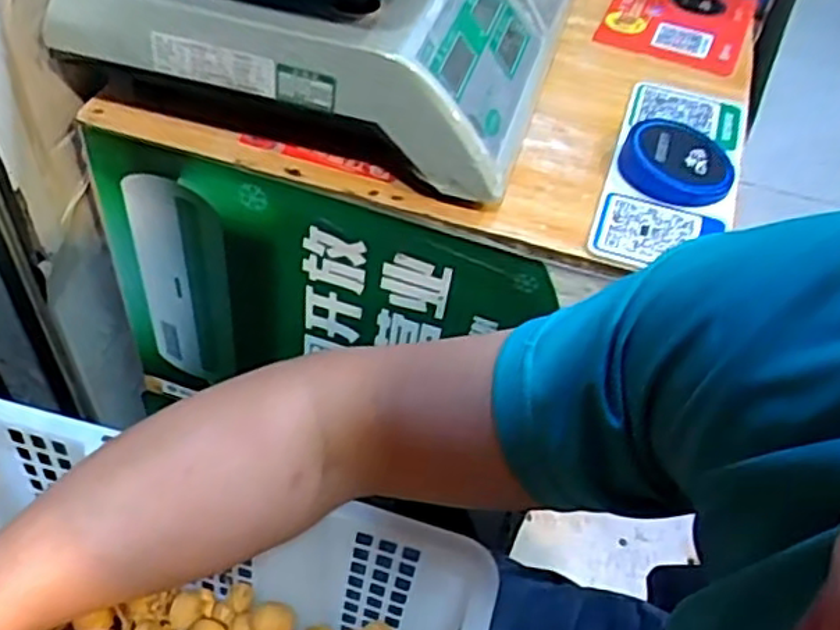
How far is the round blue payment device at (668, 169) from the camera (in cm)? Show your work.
Edges: (616, 164), (734, 165)
Physical size ≈ 8.1 cm
Size in the image = √((734 − 616)² + (165 − 164)²) = 118 px
Focal length ≈ 780 px
Distance = focal length × physical size ÷ size in the image = 780 × 8.1 ÷ 118 = 53.5 cm
